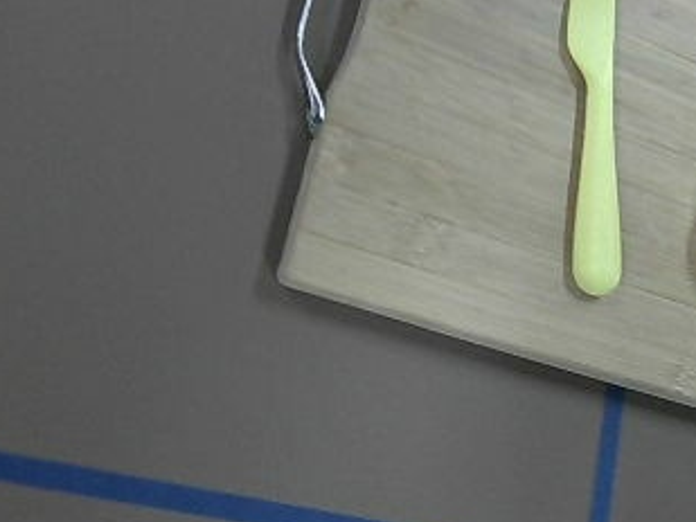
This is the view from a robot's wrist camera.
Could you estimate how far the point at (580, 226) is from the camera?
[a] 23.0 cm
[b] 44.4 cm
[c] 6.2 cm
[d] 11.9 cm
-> [b] 44.4 cm
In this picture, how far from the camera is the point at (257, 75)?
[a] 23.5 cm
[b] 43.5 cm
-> [b] 43.5 cm
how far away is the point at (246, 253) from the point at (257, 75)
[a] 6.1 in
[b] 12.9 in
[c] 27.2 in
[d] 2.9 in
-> [d] 2.9 in
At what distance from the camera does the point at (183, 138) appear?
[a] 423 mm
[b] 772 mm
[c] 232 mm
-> [a] 423 mm
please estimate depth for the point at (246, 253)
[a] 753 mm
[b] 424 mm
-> [b] 424 mm
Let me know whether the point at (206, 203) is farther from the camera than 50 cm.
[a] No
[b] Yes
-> [a] No
